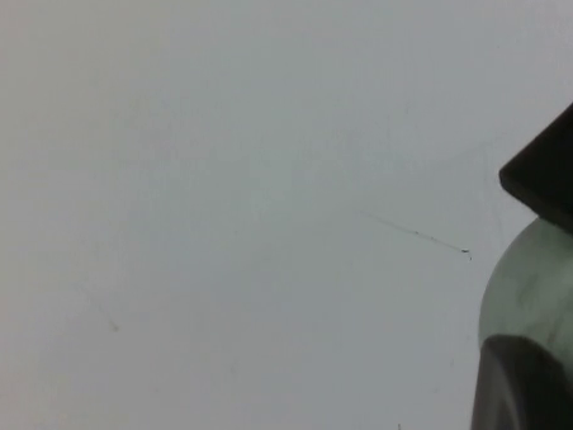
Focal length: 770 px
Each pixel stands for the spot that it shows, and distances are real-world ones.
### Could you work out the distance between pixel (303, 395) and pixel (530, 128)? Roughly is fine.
22 cm

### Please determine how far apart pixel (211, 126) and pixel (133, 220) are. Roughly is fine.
7 cm

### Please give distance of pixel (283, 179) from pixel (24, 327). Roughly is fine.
17 cm

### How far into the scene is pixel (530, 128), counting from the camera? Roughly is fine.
50 cm

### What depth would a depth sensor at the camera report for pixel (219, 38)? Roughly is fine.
43 cm

